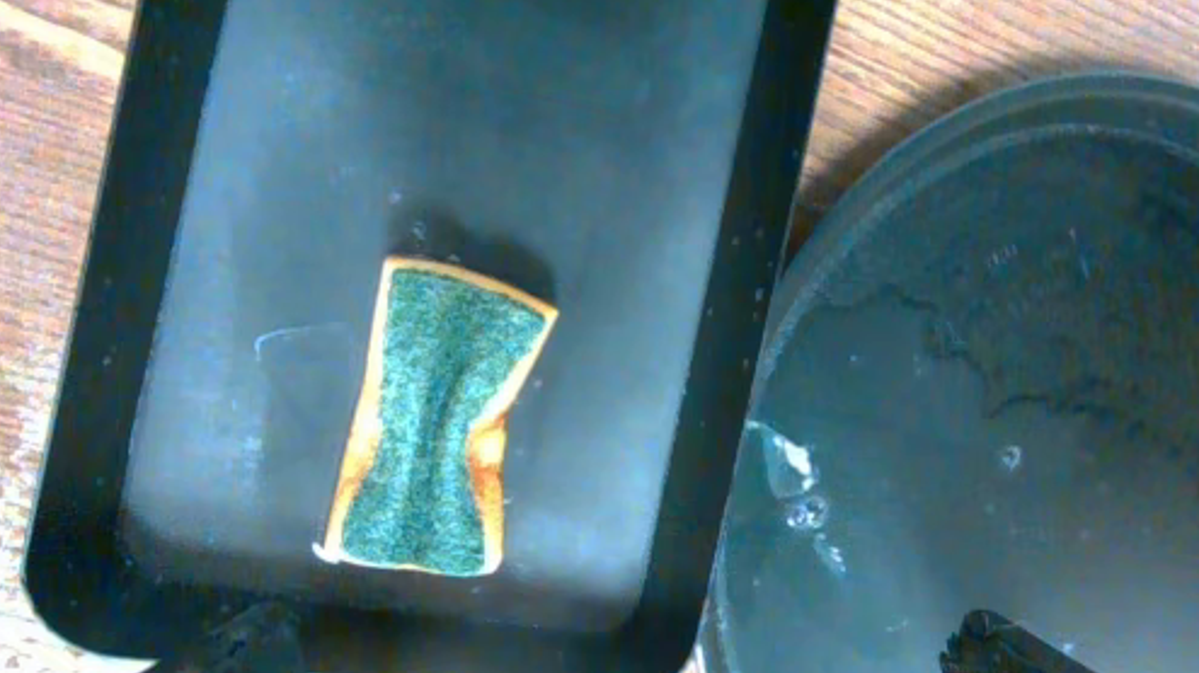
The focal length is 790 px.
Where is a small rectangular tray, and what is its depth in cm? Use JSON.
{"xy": [509, 105], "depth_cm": 26.1}
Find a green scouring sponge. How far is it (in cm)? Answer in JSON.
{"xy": [461, 330], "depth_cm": 23.6}
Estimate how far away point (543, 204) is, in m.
0.266
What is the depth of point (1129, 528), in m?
0.335
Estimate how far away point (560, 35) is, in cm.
26.4
